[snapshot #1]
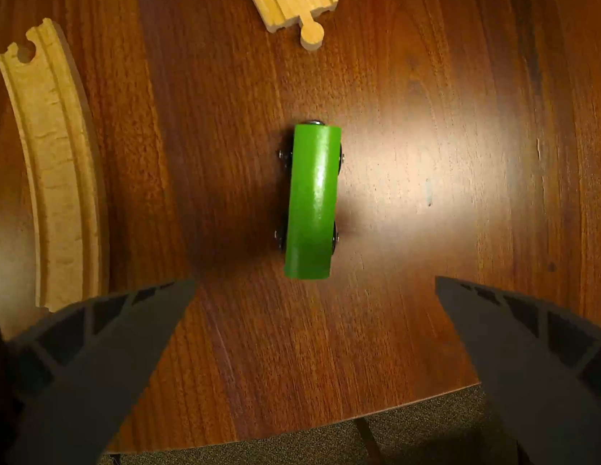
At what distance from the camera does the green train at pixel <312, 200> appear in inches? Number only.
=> 6.4
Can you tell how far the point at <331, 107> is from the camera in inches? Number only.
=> 7.3
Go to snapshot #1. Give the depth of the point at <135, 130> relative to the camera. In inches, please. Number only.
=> 7.2
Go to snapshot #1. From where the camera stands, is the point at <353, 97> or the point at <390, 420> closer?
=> point at <353, 97>
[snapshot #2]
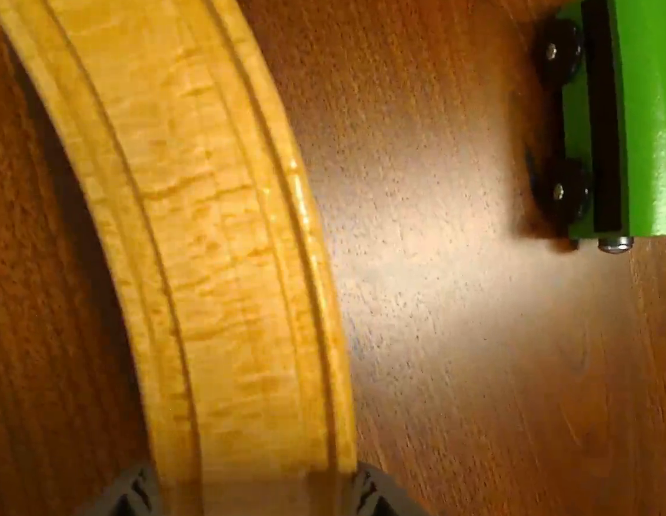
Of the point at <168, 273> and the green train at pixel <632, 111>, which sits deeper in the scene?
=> green train at pixel <632, 111>
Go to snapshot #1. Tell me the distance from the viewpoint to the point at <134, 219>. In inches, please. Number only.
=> 7.6
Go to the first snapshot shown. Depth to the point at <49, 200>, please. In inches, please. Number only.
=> 6.9
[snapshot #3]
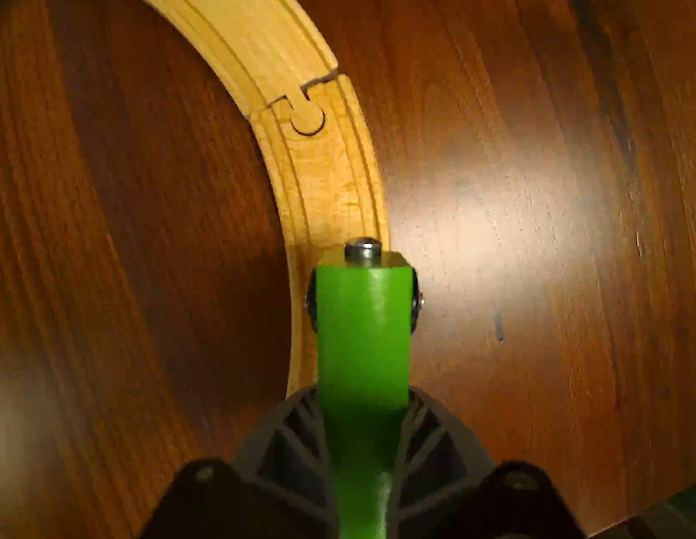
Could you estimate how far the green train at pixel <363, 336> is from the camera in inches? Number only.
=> 3.8
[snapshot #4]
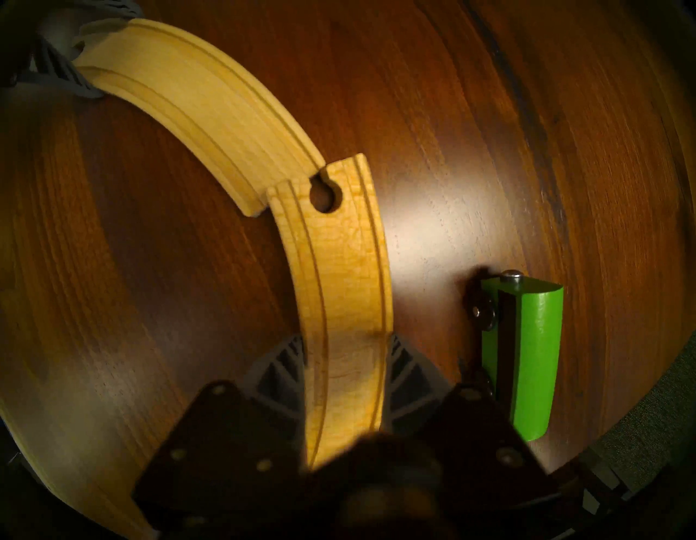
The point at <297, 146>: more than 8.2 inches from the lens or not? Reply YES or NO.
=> NO
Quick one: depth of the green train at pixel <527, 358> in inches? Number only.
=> 3.9
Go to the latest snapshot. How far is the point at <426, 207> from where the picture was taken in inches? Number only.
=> 4.8
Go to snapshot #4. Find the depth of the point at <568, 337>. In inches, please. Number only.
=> 5.5
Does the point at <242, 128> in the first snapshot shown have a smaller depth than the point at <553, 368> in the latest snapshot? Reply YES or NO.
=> NO
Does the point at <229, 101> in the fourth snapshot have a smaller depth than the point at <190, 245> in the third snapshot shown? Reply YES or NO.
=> YES
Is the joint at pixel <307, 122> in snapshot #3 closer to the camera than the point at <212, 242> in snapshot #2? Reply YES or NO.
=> NO
